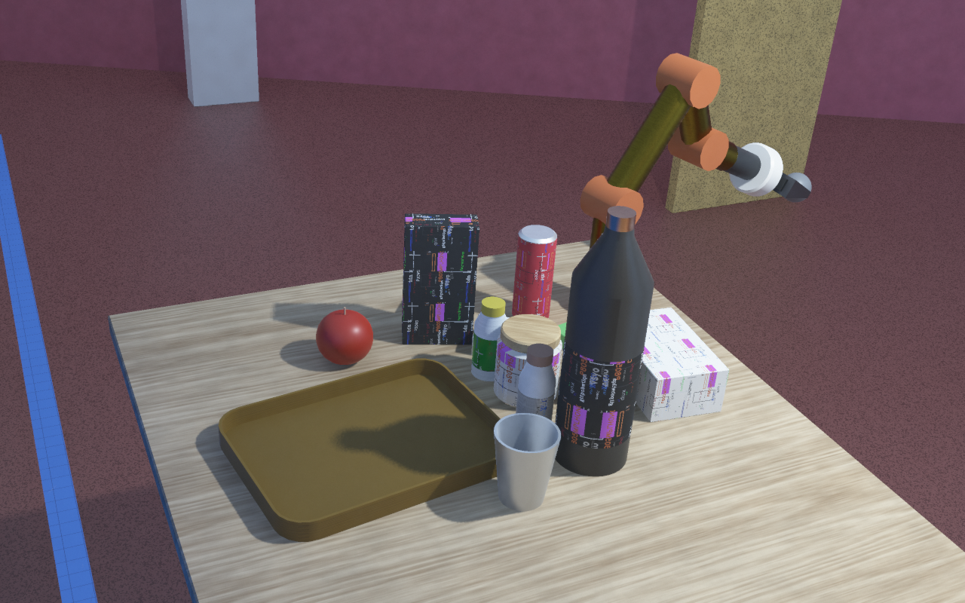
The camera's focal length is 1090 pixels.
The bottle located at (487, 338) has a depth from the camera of 1.36m.
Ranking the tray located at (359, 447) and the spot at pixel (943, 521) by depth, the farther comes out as the spot at pixel (943, 521).
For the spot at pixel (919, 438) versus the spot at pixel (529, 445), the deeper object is the spot at pixel (919, 438).
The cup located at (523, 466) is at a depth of 1.14m.
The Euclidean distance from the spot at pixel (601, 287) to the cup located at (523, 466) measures 0.20m.
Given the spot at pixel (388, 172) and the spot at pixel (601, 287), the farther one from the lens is the spot at pixel (388, 172).
